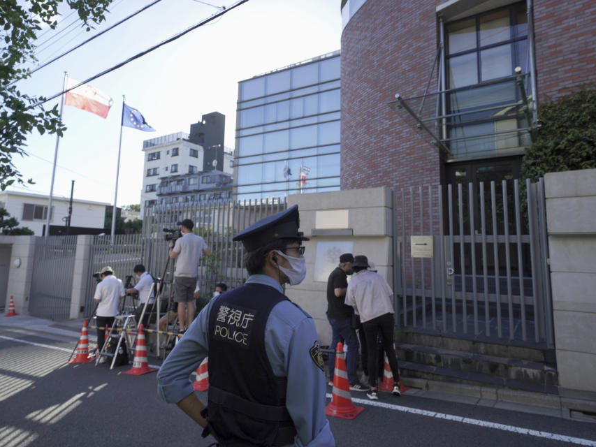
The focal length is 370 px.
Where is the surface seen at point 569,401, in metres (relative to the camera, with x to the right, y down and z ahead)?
(3.54, 2.34, 4.91)

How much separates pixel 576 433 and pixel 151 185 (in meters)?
67.8

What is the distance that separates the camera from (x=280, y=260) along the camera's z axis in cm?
189

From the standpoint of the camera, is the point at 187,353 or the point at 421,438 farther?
the point at 421,438

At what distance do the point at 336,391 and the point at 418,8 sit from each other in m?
11.4

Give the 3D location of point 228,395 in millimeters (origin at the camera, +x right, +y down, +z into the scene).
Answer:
(-308, 755, 1608)

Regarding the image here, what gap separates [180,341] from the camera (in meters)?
1.81

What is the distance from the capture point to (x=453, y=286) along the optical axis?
21.3 feet

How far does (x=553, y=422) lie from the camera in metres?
4.47

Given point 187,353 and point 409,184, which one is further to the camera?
point 409,184

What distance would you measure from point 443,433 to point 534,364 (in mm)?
2344

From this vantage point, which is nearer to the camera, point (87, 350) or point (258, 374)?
point (258, 374)

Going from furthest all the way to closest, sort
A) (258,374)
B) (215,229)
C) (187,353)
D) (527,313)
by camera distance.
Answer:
(215,229)
(527,313)
(187,353)
(258,374)

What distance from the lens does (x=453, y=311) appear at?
6467 millimetres

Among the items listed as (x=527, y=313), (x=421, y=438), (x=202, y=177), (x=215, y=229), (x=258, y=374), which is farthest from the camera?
(x=202, y=177)

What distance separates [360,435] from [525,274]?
6.29 m

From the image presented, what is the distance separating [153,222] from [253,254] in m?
9.95

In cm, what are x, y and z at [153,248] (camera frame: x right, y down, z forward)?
(-420, 74, 1057)

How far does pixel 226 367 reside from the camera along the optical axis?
165cm

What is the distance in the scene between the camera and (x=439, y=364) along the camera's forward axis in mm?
6070

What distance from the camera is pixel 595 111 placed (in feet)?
25.0

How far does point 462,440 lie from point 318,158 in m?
23.9

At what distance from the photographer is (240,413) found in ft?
5.15
